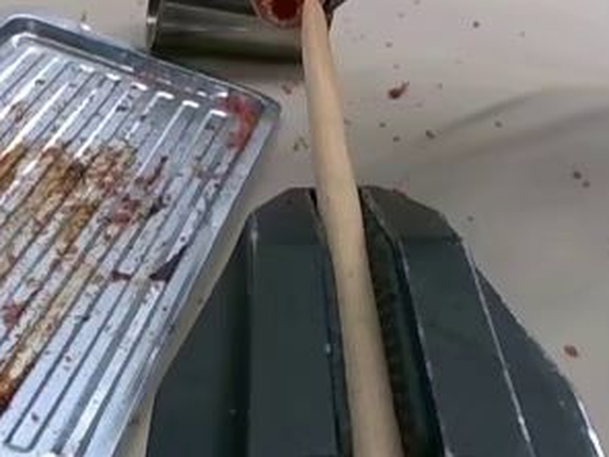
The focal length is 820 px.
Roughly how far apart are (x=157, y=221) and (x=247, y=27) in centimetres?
13.1

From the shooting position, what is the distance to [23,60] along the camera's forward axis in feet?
1.146

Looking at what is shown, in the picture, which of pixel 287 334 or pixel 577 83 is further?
pixel 577 83

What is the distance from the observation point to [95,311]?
0.824 ft

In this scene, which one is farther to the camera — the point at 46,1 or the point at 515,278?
the point at 46,1

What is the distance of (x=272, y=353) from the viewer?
67mm

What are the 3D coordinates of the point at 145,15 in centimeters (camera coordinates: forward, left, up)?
(40.9, 8.3, 11.0)

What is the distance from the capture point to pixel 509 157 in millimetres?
363

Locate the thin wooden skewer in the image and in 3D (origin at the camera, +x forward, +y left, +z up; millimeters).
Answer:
(344, 287), at (78, -4, -6)

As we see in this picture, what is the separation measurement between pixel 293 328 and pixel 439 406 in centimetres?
1.4

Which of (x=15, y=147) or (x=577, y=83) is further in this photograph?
(x=577, y=83)

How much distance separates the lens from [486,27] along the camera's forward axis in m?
0.471

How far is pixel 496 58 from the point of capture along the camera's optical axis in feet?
1.450

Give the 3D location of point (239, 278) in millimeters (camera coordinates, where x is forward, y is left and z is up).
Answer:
(77, 6, -5)

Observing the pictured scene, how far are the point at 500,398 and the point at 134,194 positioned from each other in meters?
0.248

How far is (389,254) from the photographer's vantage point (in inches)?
3.08

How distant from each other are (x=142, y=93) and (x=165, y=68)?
0.022 m

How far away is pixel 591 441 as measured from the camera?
0.066 metres
